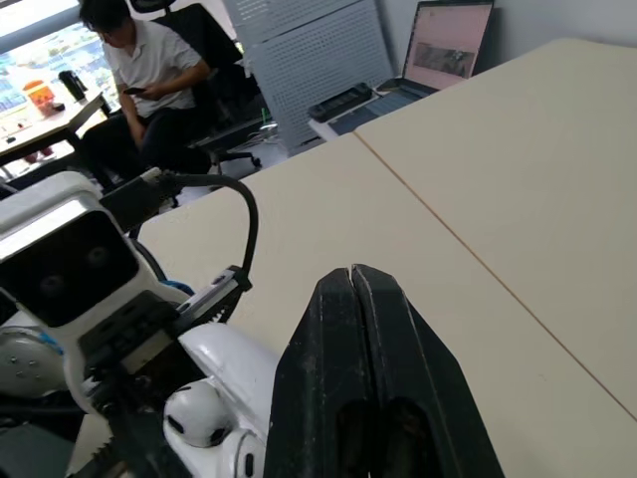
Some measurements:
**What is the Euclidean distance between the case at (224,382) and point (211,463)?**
20 mm

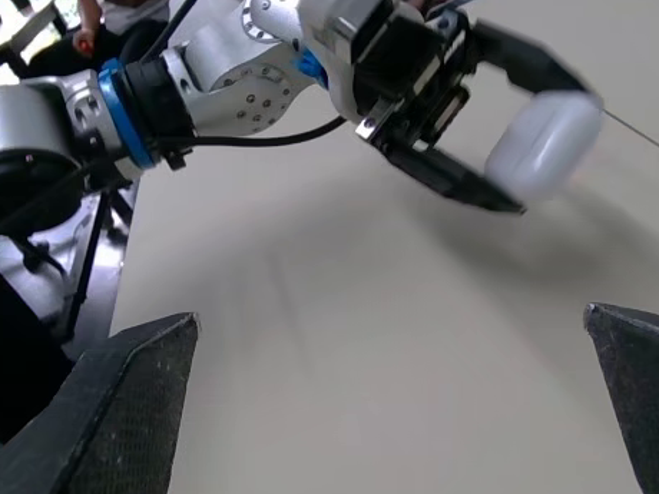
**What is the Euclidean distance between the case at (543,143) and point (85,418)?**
216 mm

